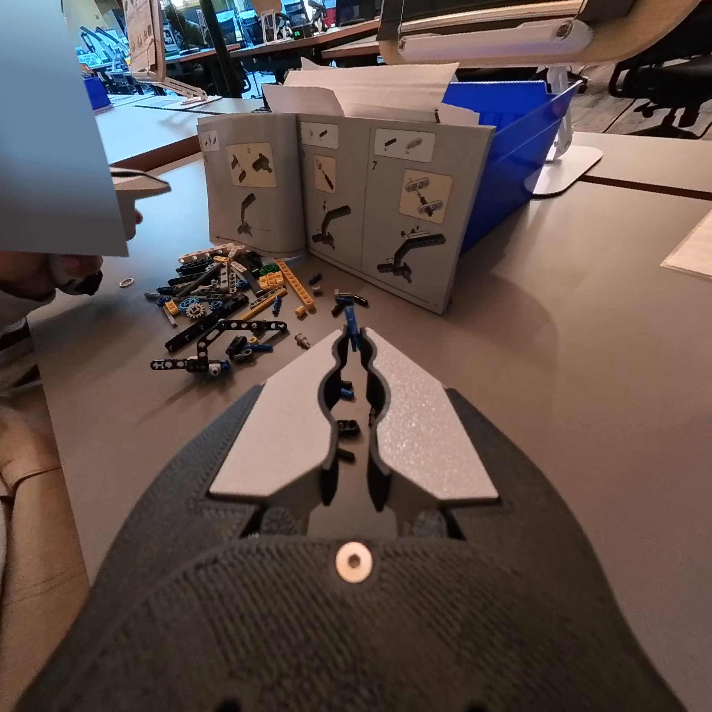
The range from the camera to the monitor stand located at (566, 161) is 40.4 centimeters.
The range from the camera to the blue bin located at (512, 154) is 26.0 centimeters.
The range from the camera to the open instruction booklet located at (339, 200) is 28.0 centimeters.
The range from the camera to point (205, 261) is 35.9 centimeters.
